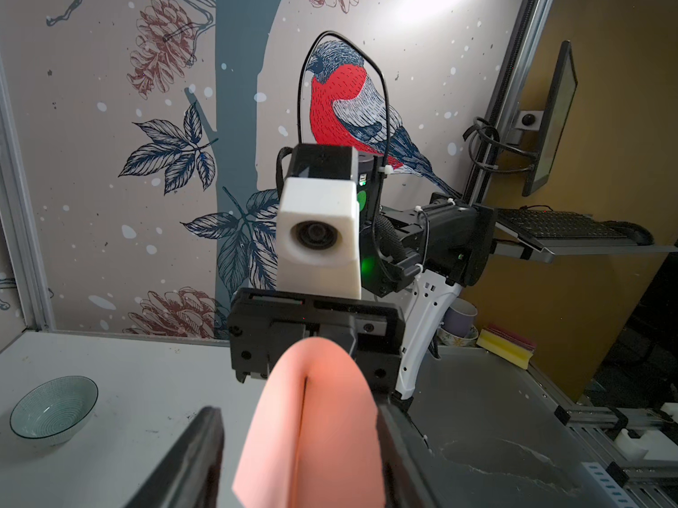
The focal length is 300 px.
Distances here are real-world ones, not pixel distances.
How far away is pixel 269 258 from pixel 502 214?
0.541 meters

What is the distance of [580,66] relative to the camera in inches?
29.80

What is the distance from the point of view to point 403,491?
79 mm

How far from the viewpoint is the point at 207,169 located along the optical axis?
63.4 centimetres

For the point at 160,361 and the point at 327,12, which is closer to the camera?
the point at 327,12

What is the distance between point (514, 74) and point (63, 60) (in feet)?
2.910

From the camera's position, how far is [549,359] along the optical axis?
1.148 meters

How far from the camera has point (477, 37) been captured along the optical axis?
64.6 centimetres

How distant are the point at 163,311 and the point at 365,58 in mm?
729

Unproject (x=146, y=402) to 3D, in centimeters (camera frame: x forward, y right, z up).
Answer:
(55.2, -37.6, -27.0)

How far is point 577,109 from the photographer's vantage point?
800 millimetres

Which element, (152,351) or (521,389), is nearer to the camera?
(152,351)

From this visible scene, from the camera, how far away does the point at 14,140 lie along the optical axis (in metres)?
0.530

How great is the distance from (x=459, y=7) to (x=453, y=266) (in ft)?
1.622

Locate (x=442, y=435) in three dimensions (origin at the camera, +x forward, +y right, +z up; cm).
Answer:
(64.5, 20.1, -34.2)

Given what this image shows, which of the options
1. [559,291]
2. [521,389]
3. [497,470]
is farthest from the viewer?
[559,291]

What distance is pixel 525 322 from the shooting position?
1.051 meters

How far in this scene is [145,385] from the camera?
1.908 feet

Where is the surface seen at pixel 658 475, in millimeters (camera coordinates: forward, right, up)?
(663, 599, -393)

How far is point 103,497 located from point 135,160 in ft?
1.837

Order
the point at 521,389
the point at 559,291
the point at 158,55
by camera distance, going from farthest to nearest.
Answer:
the point at 559,291, the point at 521,389, the point at 158,55

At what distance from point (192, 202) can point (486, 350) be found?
886mm

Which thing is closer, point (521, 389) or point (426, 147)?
point (426, 147)
